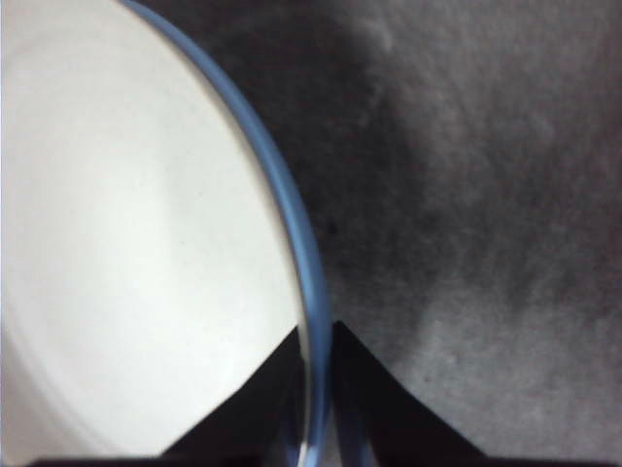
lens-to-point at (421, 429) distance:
7 cm
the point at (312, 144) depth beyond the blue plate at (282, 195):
2 cm
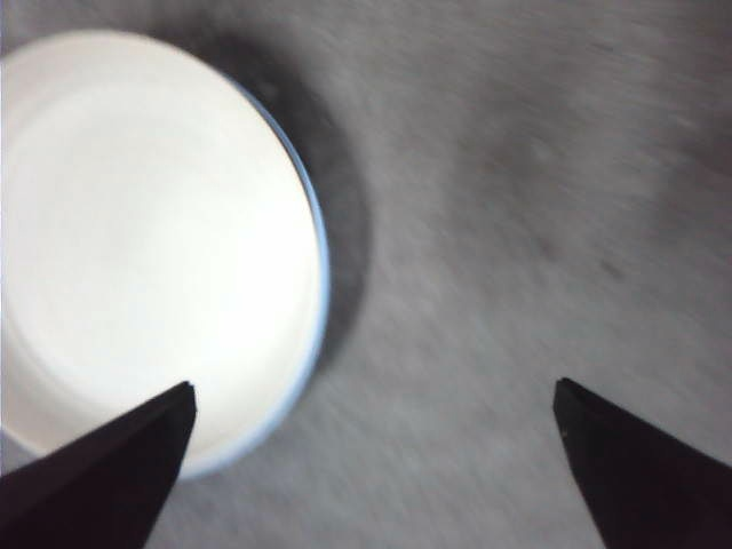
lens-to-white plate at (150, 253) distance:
25 cm
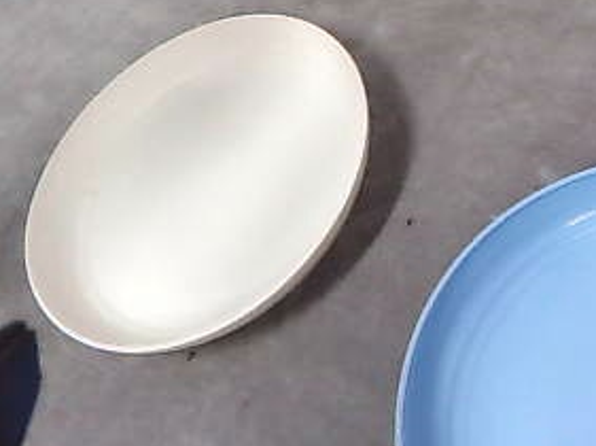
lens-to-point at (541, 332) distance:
38 cm
